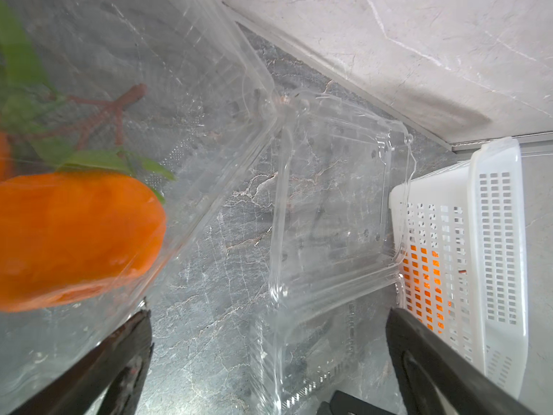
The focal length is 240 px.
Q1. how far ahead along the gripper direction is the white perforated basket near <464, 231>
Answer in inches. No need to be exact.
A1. approximately 6 inches

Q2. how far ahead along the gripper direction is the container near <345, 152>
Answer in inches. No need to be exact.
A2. approximately 8 inches

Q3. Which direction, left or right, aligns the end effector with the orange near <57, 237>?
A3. left

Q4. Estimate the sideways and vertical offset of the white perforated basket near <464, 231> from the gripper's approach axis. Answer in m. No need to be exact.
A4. right by 0.20 metres, down by 0.06 metres

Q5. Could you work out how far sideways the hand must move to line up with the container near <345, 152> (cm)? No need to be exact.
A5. right by 9 centimetres

